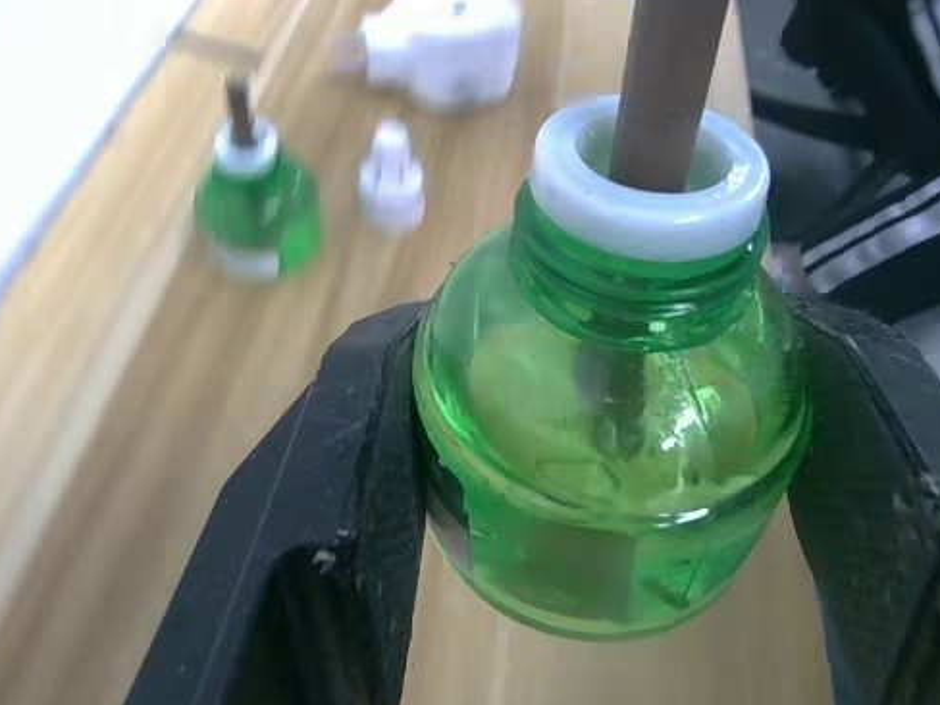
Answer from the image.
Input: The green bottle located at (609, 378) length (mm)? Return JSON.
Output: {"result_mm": 58}
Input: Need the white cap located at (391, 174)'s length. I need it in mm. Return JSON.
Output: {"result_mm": 46}
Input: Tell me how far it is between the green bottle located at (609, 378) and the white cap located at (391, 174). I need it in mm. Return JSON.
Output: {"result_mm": 236}
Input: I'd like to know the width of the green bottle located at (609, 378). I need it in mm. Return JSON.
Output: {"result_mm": 39}
